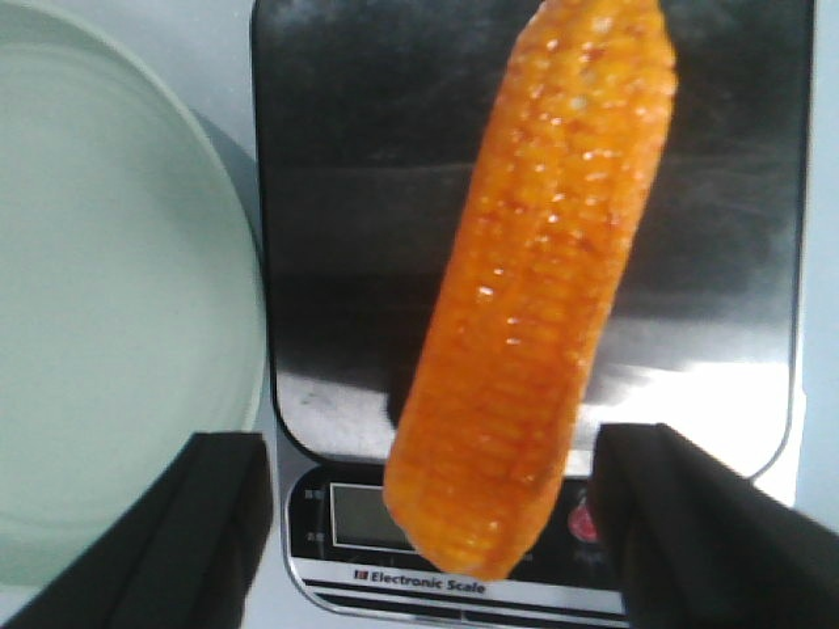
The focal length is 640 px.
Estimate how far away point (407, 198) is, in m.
0.17
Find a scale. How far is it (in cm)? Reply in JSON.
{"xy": [374, 91], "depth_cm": 16.7}
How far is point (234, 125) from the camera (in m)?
0.21
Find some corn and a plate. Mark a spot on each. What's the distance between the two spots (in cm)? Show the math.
Corn: at (574, 136), depth ≈ 12.5 cm
Plate: at (133, 313), depth ≈ 22.5 cm
Gap in the image plane ≈ 13.4 cm
Depth gap = 22.5 − 12.5 = 10.0 cm
Total distance = √(gap in the image plane² + depth gap²) = √(13.4² + 10.0²) = 16.7 cm
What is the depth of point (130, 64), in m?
0.19
